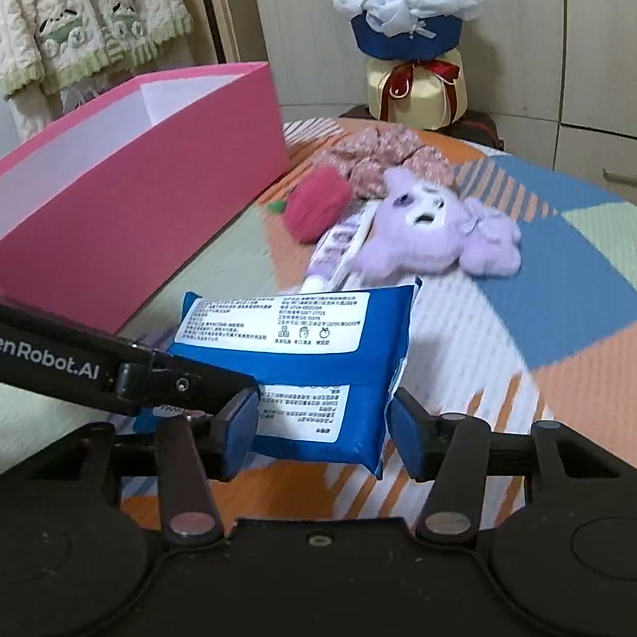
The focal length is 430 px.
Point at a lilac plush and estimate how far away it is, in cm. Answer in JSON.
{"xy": [424, 230], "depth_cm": 26.1}
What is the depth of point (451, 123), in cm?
76.7
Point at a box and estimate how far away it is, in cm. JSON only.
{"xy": [92, 214], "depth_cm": 24.3}
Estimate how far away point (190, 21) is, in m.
0.967
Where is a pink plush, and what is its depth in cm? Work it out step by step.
Position in the image: (320, 198)
Edge pixels: (291, 235), (341, 175)
Apparent size = √((341 − 291)² + (235 − 175)²) = 78 px
Physical size ≈ 5.9 cm
Depth = focal length × physical size ÷ apparent size = 430 × 5.9 ÷ 78 = 32.5 cm
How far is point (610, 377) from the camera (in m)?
0.208
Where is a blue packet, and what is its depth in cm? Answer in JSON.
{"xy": [327, 358], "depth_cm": 16.7}
